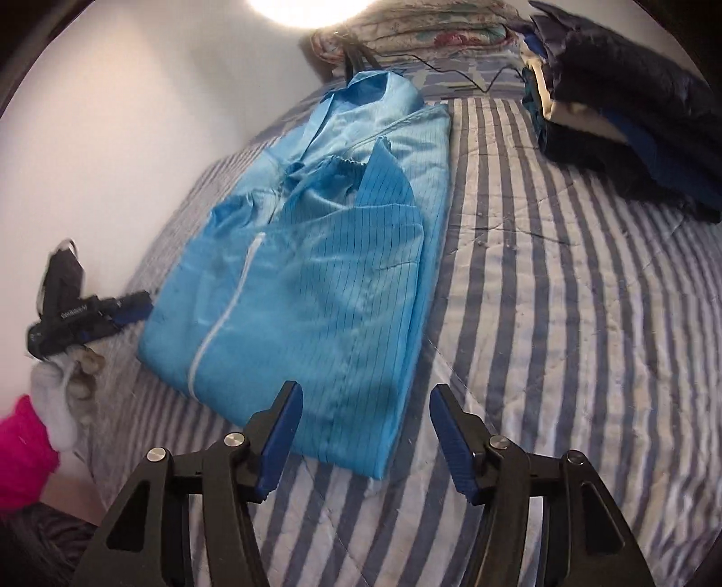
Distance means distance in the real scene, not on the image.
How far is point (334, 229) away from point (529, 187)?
17.8cm

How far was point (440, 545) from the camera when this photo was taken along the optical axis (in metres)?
0.102

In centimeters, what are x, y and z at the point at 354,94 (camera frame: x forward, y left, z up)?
(38.9, 1.0, 39.4)

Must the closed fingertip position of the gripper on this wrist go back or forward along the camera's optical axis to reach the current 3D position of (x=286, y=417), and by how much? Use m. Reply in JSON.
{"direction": "back", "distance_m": 0.036}

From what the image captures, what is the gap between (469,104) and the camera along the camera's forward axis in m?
0.316

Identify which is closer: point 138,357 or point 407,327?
point 407,327

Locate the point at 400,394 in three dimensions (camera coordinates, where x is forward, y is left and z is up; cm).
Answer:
(14.5, -2.2, -4.4)

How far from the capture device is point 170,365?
0.682 feet

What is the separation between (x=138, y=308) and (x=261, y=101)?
784 mm

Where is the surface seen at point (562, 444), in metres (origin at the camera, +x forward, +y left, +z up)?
(0.104, -0.105, -0.068)

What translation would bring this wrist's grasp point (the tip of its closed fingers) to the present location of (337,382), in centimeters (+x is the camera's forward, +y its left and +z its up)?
(2.1, 1.3, -0.2)

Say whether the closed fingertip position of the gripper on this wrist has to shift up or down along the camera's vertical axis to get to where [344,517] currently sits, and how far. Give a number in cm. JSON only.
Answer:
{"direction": "down", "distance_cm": 8.0}

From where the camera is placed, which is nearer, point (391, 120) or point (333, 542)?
point (333, 542)

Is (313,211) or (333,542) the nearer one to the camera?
(333,542)

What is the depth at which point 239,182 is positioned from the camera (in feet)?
1.226

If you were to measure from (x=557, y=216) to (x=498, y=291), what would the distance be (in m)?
0.093

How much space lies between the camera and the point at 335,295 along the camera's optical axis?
0.599ft

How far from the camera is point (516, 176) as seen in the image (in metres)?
0.208

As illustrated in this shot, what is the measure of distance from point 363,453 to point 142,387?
27.9 cm

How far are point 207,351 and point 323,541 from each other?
159 mm

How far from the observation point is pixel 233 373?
0.174 metres

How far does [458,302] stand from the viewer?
17.2 centimetres

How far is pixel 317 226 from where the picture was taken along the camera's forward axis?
0.223m

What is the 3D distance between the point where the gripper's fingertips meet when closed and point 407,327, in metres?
0.047

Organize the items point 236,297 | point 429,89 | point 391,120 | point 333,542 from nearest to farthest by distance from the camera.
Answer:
point 333,542, point 236,297, point 391,120, point 429,89

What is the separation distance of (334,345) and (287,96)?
0.998 metres

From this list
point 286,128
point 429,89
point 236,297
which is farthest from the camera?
point 286,128
